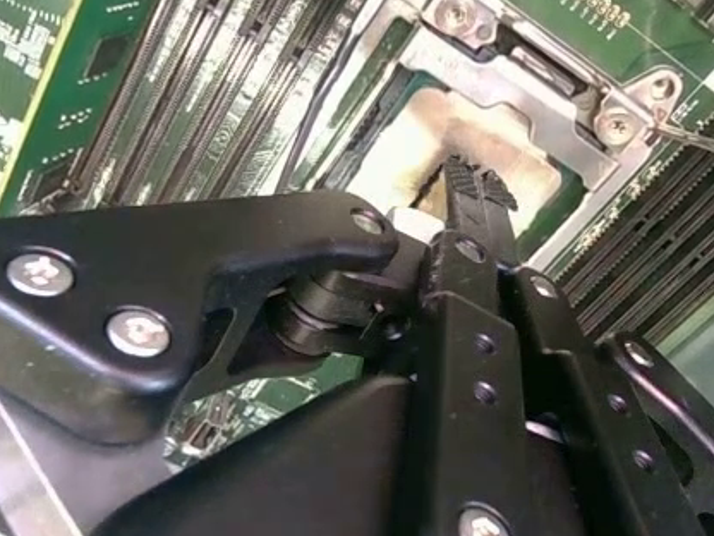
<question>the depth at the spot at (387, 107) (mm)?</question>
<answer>roughly 155 mm</answer>
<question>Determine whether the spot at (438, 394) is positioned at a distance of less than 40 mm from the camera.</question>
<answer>no</answer>
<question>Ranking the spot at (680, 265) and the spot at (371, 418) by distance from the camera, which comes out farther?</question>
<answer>the spot at (680, 265)</answer>
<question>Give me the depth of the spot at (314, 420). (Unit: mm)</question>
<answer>roughly 76 mm</answer>
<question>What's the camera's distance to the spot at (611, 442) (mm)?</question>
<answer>roughly 83 mm</answer>
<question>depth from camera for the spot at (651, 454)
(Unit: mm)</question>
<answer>roughly 84 mm</answer>
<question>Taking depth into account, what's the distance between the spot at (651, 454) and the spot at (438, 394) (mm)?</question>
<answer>roughly 30 mm</answer>
